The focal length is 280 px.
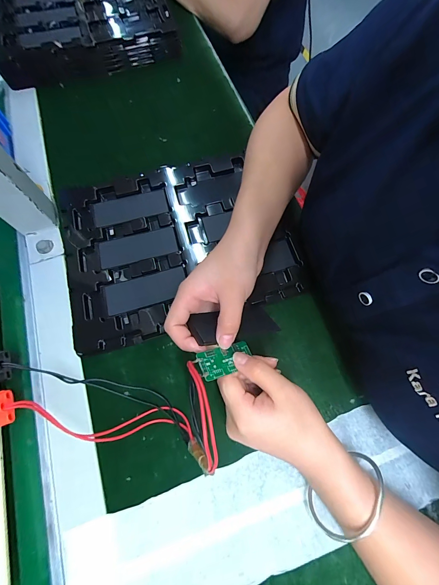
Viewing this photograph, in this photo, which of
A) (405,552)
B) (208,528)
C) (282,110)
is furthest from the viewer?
(282,110)

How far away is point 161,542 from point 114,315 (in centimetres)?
21.1

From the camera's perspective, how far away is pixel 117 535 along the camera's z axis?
0.259 meters

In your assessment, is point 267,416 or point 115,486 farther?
point 115,486

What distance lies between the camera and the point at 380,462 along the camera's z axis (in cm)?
26.6

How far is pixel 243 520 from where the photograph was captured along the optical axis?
0.258 metres

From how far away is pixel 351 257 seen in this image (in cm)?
23.2

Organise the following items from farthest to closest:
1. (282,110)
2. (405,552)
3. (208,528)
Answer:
(282,110), (208,528), (405,552)

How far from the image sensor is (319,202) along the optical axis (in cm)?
28.1

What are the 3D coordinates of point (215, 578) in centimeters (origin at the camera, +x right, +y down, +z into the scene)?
(-0.2, 23.7, 24.7)

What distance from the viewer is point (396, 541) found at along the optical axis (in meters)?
0.216

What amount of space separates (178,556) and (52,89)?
0.616 m

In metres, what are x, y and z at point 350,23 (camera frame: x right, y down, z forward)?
(0.978, -2.011, 1.985)

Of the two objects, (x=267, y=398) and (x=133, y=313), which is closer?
(x=267, y=398)

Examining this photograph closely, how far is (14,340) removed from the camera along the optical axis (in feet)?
1.118

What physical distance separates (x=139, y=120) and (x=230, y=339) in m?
0.372

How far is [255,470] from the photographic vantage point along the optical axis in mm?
271

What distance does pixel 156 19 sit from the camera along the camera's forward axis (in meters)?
0.456

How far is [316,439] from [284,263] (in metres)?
0.185

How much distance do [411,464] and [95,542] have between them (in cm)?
29.0

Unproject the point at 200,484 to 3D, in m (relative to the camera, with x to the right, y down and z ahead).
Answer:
(-0.017, 0.176, 0.271)

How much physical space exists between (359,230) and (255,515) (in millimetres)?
262

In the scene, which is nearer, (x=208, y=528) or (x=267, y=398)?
(x=267, y=398)
